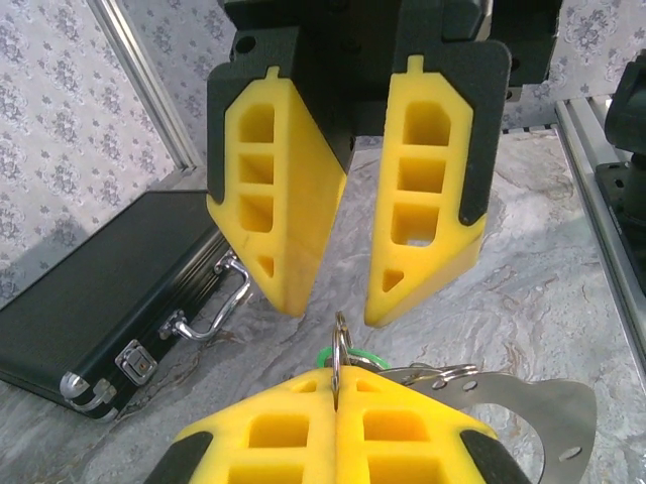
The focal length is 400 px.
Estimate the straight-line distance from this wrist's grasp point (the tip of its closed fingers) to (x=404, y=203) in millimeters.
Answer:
47

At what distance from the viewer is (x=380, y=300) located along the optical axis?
0.320 ft

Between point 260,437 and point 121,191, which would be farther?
point 121,191

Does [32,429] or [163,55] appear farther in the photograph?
[163,55]

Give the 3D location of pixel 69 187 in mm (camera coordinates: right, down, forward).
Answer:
(-428, -92, 648)

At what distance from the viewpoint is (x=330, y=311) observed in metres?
0.396

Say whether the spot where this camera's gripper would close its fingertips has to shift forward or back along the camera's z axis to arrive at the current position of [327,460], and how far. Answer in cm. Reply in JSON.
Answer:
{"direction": "back", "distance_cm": 3.6}

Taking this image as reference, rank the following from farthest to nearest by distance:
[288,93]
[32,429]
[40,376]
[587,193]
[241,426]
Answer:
[587,193] > [32,429] > [40,376] > [288,93] > [241,426]

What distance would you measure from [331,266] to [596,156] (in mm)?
350

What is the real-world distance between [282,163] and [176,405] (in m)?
0.325

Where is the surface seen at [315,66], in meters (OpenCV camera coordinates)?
(-0.004, -0.053, 0.119)

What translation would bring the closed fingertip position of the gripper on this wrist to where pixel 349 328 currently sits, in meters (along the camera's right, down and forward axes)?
(0.019, 0.045, 0.278)

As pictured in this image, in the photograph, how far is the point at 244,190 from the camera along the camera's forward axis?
10.8cm

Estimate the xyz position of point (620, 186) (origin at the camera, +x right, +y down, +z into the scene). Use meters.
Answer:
(0.316, -0.061, 0.423)

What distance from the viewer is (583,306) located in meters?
0.324

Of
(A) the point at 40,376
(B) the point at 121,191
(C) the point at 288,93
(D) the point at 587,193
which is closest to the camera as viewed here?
(C) the point at 288,93

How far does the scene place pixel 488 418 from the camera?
0.901 ft

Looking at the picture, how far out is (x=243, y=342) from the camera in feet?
1.288

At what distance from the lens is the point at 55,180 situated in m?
0.626

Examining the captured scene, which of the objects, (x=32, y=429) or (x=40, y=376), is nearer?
(x=40, y=376)

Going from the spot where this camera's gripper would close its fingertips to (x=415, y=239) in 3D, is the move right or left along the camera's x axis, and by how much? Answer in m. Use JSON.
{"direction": "right", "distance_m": 0.022}

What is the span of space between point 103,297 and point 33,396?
0.131 meters

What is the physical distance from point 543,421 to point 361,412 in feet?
0.282

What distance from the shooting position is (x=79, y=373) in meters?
0.326

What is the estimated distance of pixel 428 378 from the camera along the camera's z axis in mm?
114

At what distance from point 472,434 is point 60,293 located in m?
0.483
